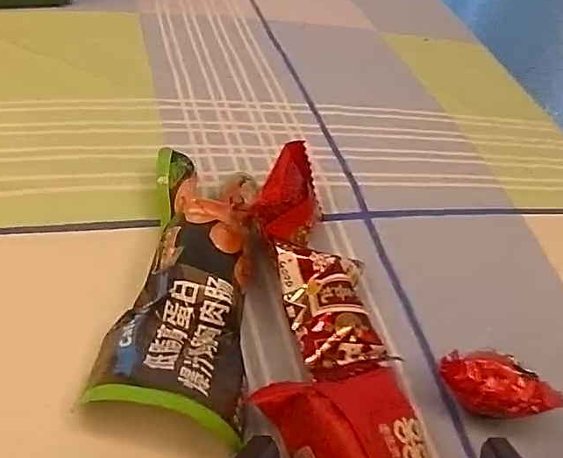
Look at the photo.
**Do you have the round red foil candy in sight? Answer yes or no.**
yes

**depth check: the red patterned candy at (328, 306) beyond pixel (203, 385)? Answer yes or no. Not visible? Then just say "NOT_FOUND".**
yes

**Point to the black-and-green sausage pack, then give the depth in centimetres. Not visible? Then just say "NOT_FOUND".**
(179, 324), 18.1cm

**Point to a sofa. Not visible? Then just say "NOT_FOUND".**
NOT_FOUND

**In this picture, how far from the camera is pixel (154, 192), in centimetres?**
24.3cm

